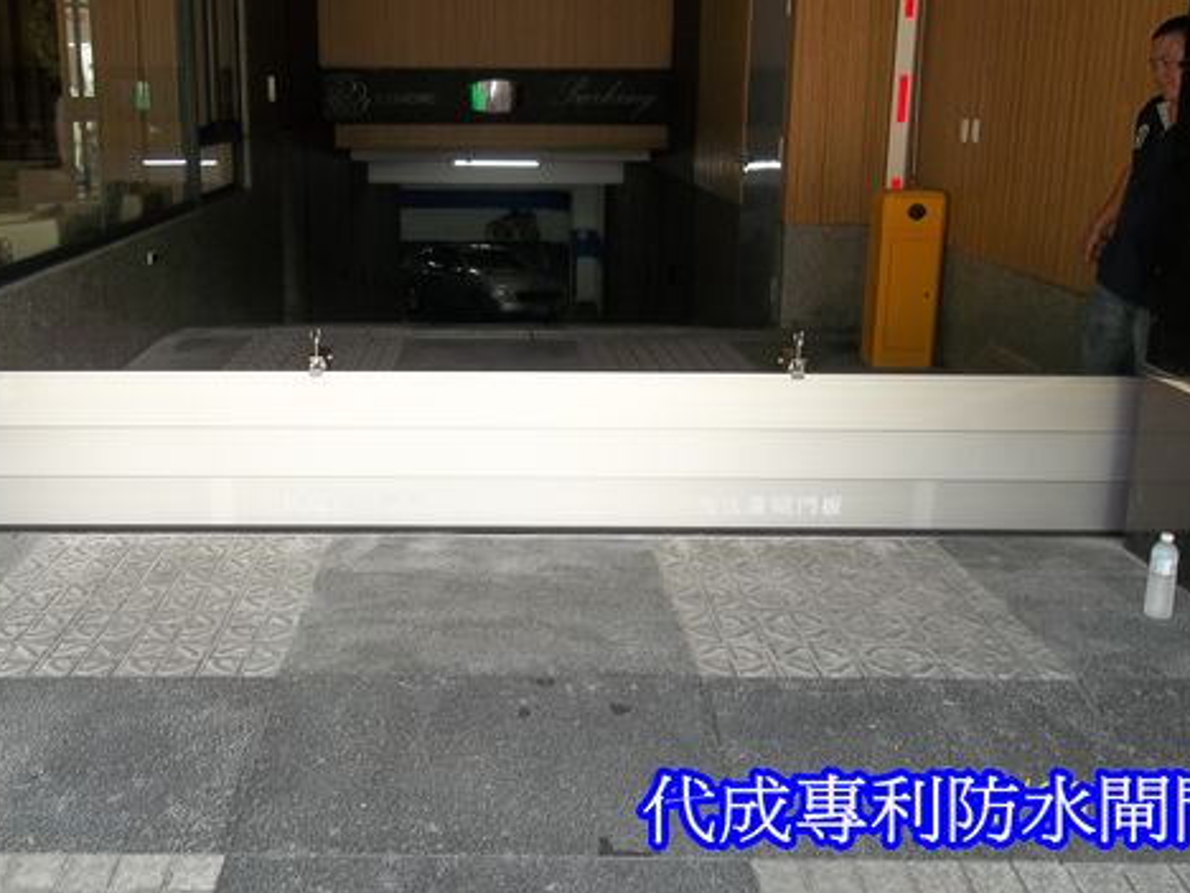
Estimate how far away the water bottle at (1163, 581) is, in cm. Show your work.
Opposite edges: (1167, 531), (1157, 621)
True span ~ 25.8 cm
Span in pixels = sqrt((1167 - 1157)**2 + (621 - 531)**2) = 91 px
Focal length ~ 1190 px
Depth = focal length * true span / span in pixels = 1190 * 25.8 / 91 = 337.4 cm
